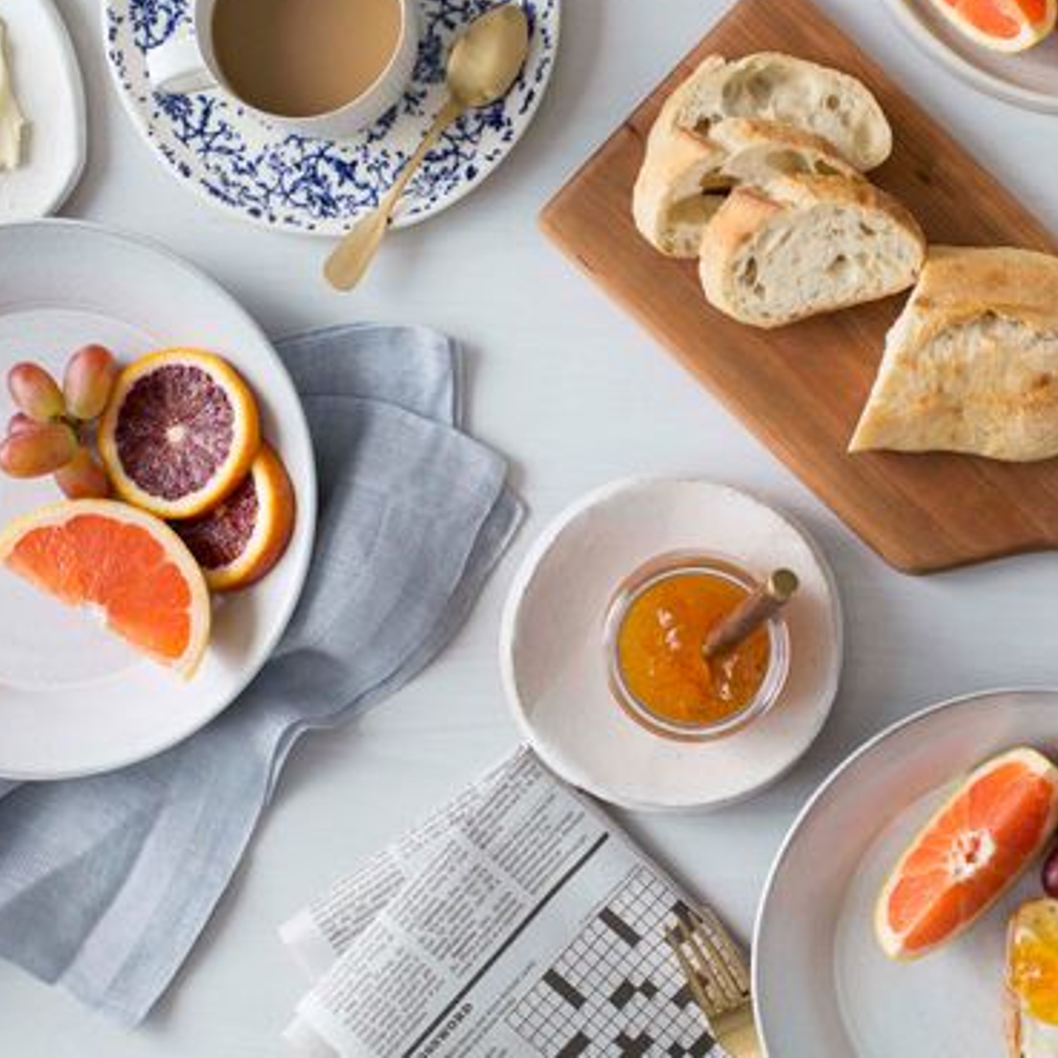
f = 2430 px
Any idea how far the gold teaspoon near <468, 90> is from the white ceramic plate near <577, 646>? approximately 21.2 centimetres
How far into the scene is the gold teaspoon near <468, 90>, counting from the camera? approximately 90.5 centimetres
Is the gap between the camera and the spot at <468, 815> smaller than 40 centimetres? no
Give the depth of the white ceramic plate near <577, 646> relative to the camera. approximately 91.9 centimetres
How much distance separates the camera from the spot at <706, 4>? approximately 93.2 centimetres
